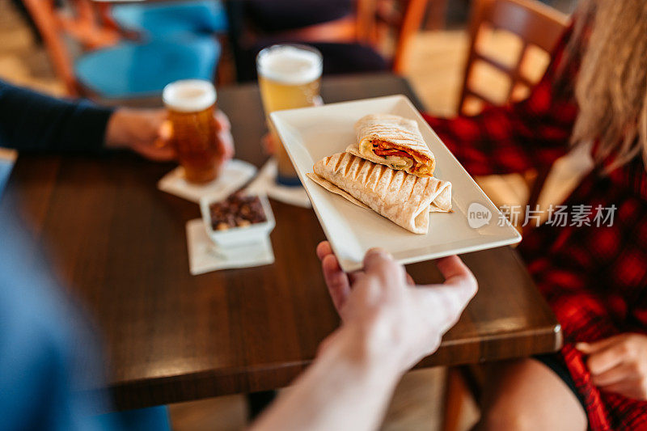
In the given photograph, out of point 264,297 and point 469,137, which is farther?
point 469,137

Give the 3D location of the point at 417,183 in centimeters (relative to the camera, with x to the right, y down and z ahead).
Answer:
(11, -4, 55)

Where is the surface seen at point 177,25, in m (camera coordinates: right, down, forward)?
(-0.71, -0.92, 2.36)

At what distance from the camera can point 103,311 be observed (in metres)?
0.72

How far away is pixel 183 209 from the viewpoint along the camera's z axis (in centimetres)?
91

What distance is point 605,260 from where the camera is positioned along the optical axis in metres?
0.97

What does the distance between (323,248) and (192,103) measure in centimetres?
45

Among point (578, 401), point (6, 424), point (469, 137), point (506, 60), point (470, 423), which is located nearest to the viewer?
point (6, 424)

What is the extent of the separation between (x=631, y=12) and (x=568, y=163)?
0.46 m

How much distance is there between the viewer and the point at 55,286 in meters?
0.74

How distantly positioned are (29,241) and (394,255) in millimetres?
666

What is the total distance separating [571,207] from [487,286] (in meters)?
0.44

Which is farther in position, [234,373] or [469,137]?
[469,137]

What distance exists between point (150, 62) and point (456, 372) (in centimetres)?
171

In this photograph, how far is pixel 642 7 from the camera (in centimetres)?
81

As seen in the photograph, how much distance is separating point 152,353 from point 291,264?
25 centimetres

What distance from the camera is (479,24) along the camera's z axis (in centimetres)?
147

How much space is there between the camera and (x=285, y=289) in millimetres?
760

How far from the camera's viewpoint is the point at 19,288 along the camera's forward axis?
0.48 metres

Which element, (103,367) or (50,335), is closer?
(50,335)

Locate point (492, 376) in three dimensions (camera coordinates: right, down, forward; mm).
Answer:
(323, 309, 930)

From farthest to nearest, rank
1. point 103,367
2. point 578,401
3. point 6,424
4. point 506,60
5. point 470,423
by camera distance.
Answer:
1. point 506,60
2. point 470,423
3. point 578,401
4. point 103,367
5. point 6,424

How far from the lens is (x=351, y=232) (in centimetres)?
52
